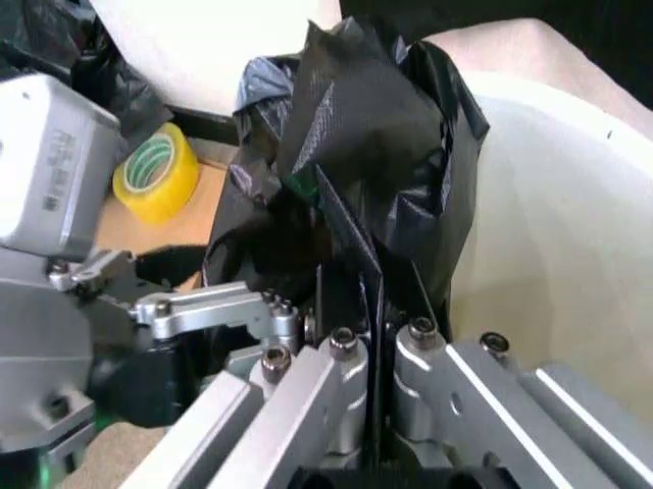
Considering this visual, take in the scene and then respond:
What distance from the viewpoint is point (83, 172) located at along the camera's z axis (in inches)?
4.52

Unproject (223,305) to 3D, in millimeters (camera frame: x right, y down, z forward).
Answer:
(-40, 18, 135)

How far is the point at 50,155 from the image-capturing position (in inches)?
4.19

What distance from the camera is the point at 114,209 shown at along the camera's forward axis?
54.9 cm

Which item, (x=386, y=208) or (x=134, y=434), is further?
(x=134, y=434)

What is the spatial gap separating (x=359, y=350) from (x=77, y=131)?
0.354 feet

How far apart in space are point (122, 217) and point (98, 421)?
0.49 metres

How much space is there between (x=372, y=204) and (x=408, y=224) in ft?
0.05

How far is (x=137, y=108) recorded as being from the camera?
1.867ft

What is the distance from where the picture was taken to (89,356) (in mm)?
112

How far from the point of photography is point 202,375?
140 mm

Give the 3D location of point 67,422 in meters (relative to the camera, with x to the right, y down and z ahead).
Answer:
(-0.080, 0.041, 0.103)

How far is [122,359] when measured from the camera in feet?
0.38

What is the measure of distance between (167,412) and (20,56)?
0.70 meters

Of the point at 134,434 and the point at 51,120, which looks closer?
the point at 51,120

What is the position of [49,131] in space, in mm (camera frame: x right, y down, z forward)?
(-87, -28, 106)

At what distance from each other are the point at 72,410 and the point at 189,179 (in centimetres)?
44.2

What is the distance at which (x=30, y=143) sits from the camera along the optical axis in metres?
0.10

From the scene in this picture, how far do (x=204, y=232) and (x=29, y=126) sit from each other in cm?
40.2

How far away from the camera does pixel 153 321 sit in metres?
0.12
